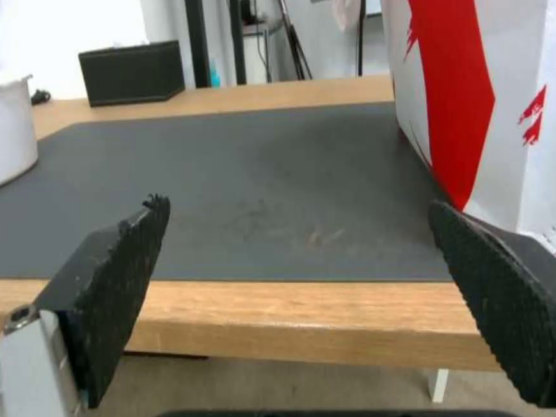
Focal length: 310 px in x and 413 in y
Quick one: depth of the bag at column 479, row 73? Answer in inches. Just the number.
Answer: 7.6
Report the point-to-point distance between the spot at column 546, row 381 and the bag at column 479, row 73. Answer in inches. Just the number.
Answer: 6.5
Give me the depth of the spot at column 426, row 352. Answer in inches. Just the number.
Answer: 7.8
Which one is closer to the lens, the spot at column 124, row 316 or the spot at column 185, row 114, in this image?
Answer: spot at column 124, row 316
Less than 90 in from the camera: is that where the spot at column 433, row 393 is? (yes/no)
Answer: Yes.
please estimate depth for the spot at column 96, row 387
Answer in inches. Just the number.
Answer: 3.0
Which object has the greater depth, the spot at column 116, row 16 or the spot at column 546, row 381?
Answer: spot at column 116, row 16
